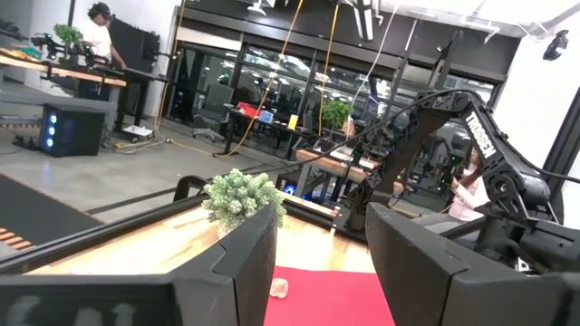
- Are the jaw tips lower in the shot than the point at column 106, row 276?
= no
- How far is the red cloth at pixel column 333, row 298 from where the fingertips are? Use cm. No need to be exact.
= 42
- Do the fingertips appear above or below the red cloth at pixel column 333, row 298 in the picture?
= above
